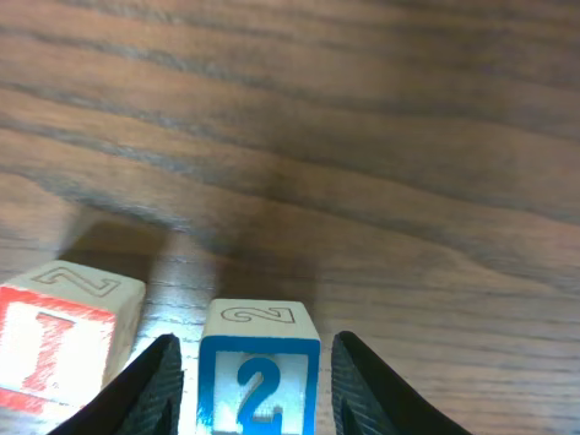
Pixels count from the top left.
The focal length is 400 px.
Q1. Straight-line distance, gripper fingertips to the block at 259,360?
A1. About 2mm.

